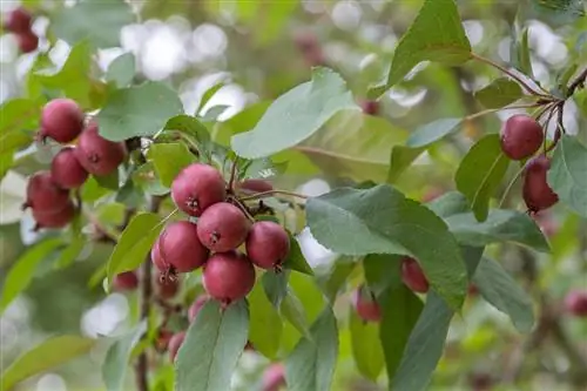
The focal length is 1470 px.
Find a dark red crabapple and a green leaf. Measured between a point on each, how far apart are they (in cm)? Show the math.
Dark red crabapple: at (538, 184), depth ≈ 57.6 cm
Green leaf: at (390, 233), depth ≈ 55.8 cm
Offset across the image ≈ 6.2 cm
Depth offset = 57.6 - 55.8 = 1.8 cm
Total distance = √(offset across the image² + depth offset²) = √(6.2² + 1.8²) = 6.5 cm
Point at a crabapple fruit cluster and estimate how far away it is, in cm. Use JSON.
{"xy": [68, 162], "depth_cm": 63.0}
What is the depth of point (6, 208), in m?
0.741
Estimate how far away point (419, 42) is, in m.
0.562
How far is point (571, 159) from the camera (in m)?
0.563
